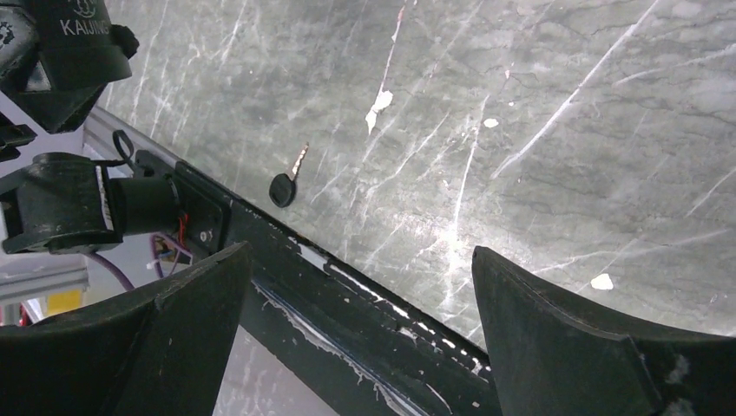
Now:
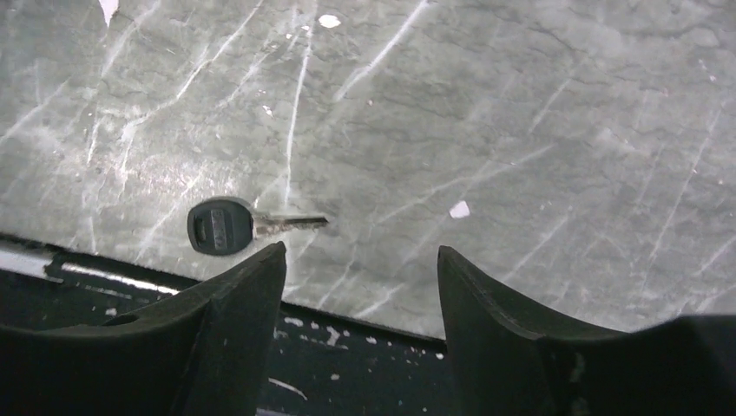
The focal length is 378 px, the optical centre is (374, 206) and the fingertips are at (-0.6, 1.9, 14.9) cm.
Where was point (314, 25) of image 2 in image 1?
[480, 126]
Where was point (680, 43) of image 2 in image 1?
out of view
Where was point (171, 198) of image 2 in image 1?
[385, 235]
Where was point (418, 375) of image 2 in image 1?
out of view
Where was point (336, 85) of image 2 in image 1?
[493, 167]
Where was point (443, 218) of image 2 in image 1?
[583, 286]
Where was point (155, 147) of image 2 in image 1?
[381, 203]
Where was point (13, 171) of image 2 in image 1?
[321, 210]
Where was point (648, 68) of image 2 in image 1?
out of view
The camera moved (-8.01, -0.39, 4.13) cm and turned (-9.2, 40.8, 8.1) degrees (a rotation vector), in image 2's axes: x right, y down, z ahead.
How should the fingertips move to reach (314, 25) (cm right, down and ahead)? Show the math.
Same point in image 1: (480, 126)
Lens distortion: small
Without the rotation = (480, 126) rotated by (9.2, -40.8, -8.1) degrees = (175, 53)
Shift in x = 175 − 314 = -139 px
Pixels from centre = 175 − 374 = -199 px
Depth = (focal length × move right − pixels from centre × move ahead) ÷ shift = (378 × (-8.01) − (-199) × 4.13) ÷ (-139) = (-3027.78 − (-821.87)) ÷ (-139) = -2205.91 ÷ (-139) = 15.9 cm
Right of the camera = (x − centre x) × depth ÷ focal length = (314 − 374) × 15.9 ÷ 378 = -2.5 cm
Down from the camera = (y − centre y) × depth ÷ focal length = (25 − 206) × 15.9 ÷ 378 = -7.6 cm
Offset = (right, down, depth) − fingertips = (-2.5, -7.6, 15.9) − (-0.6, 1.9, 14.9) = (-1.9, -9.5, 1.0) cm
Between the fingers? no
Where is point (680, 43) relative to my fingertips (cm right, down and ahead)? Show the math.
Same point in image 1: out of view, so can't triangulate
Depth by eye ≈ 17.9 cm
Right of the camera ≈ 14.7 cm
Down from the camera ≈ -7.8 cm
Offset = (right, down, depth) − fingertips = (14.7, -7.8, 17.9) − (-0.6, 1.9, 14.9) = (15.3, -9.7, 3.0) cm
Between the fingers? no
